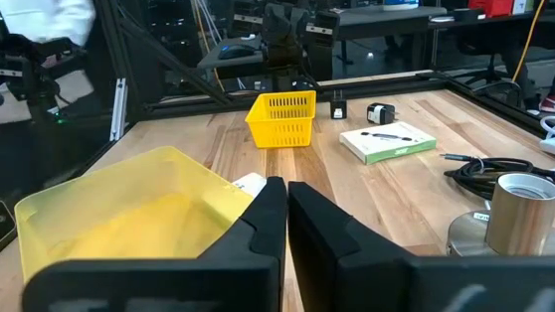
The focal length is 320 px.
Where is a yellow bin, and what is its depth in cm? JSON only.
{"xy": [293, 103], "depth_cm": 65.4}
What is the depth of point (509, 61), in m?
2.457
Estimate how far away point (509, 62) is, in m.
2.457
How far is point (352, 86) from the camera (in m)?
0.789
